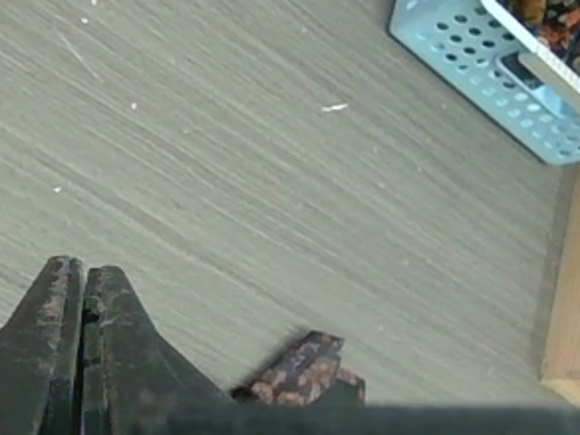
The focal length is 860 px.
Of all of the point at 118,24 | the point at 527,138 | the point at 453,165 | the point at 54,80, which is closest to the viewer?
the point at 54,80

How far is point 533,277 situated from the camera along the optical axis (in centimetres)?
69.4

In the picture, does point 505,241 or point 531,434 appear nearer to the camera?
point 531,434

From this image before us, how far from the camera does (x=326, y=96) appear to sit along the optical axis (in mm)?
588

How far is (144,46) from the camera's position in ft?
1.62

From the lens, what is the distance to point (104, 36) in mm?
476

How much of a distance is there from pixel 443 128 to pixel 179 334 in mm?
283

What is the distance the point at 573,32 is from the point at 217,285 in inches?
15.82

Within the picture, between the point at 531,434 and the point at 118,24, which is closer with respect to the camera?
the point at 531,434

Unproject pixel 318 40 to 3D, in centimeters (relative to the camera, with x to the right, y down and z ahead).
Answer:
(1.7, -11.9, 59.3)

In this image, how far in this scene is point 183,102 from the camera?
1.658 ft

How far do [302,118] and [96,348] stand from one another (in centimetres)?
47.5

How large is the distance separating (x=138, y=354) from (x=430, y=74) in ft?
1.93

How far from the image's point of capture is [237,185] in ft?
1.71

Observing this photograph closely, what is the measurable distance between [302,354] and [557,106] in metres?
0.27

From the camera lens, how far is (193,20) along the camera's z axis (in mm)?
523

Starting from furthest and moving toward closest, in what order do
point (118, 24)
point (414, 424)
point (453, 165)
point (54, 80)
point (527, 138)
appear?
point (527, 138) → point (453, 165) → point (118, 24) → point (54, 80) → point (414, 424)

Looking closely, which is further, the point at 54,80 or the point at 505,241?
the point at 505,241

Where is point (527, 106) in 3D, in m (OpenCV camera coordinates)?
(0.166, -0.082, 0.672)

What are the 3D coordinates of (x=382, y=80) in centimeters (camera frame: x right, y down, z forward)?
(6.1, -9.7, 62.7)

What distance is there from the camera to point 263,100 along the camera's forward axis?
0.55 meters

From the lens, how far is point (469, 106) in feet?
2.25

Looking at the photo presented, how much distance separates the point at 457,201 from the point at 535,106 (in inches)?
3.53
